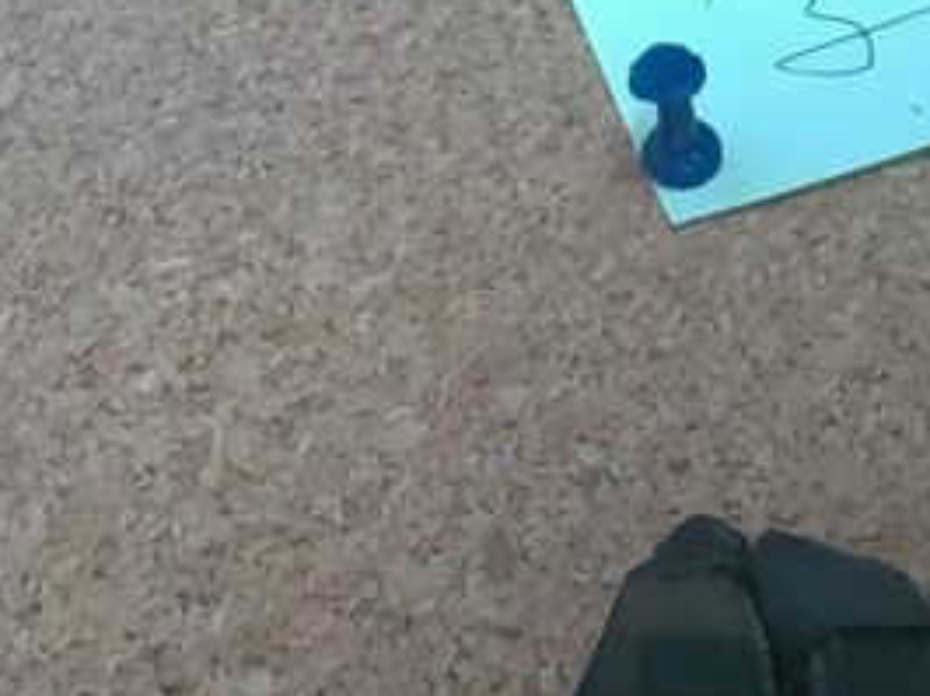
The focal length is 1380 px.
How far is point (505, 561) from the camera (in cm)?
11.2
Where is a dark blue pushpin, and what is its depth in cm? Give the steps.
Location: (666, 75)
Edges: (662, 43), (688, 188)
Size in the image = √((688 - 662)² + (188 - 43)²) = 147 px
Actual size ≈ 1.4 cm
Depth = focal length · actual size / size in the image = 1380 · 1.4 / 147 = 13.1 cm
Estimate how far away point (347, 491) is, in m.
0.117
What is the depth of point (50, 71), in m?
0.147
